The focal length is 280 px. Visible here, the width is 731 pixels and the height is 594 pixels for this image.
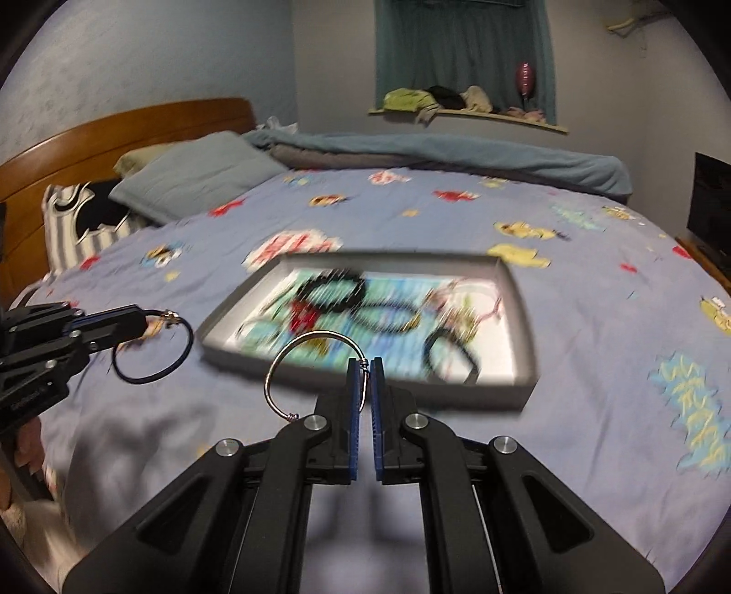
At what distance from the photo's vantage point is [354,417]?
0.276 feet

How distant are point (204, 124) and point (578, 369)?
1.761 meters

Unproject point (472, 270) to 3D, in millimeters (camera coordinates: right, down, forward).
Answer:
(132, -35, 317)

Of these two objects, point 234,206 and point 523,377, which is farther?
point 234,206

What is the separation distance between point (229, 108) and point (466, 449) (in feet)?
6.303

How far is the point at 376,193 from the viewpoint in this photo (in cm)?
73.1

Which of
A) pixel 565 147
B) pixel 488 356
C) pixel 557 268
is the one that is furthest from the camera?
pixel 565 147

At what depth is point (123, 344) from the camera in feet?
0.821

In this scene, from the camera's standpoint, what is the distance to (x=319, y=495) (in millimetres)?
136

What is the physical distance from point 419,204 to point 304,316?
0.465 meters

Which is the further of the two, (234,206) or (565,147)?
(565,147)

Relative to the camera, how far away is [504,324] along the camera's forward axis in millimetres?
248

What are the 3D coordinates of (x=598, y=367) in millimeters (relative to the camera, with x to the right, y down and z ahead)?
(213, 61, 181)

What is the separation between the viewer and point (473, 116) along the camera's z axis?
171.5cm

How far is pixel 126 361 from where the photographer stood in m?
0.226

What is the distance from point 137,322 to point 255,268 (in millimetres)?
291

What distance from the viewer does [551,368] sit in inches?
7.71

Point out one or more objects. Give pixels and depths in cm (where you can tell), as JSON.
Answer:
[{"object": "grey shallow tray", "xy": [521, 320], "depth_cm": 21.5}, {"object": "wooden headboard", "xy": [128, 133]}, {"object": "silver wire bangle", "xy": [309, 336]}]
